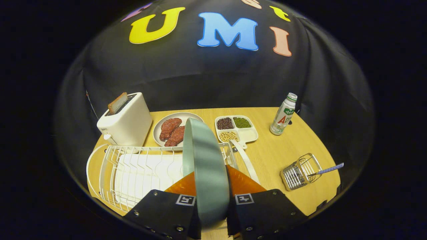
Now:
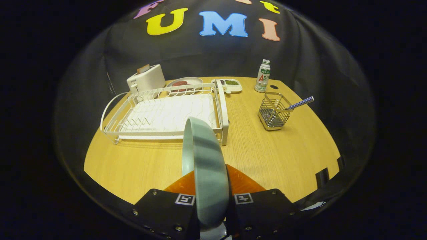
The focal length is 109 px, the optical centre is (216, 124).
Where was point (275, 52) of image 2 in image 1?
[285, 70]
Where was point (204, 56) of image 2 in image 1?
[202, 77]
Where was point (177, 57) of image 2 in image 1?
[167, 78]
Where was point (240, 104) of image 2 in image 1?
[259, 162]
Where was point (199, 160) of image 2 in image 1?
on the gripper
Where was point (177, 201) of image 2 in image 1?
on the gripper
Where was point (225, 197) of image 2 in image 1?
on the gripper
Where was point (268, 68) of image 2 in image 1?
[293, 107]
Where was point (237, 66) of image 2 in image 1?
[242, 90]
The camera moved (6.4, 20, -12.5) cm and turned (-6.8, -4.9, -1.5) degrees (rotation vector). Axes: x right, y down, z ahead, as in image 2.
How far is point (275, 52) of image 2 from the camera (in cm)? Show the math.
In image 1: (285, 70)
Lens distortion: too large to triangulate
Estimated depth ≈ 60.8 cm
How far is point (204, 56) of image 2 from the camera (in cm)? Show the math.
In image 1: (202, 77)
Lens distortion: too large to triangulate
Estimated depth ≈ 62.7 cm
